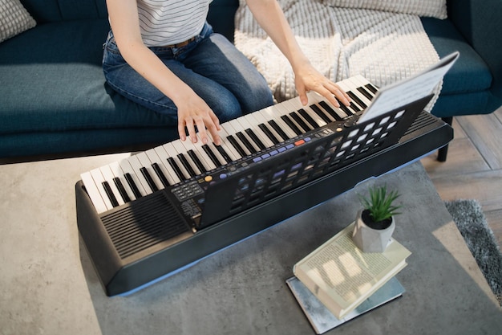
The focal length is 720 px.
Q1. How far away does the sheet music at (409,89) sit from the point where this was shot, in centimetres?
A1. about 148.8cm

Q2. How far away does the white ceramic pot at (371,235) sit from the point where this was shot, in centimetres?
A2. about 161.5cm

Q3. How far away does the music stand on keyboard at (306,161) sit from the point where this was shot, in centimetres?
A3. about 157.1cm

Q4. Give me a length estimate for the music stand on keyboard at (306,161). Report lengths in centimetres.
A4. about 56.6cm

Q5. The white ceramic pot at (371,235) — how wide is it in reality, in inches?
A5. about 3.2in

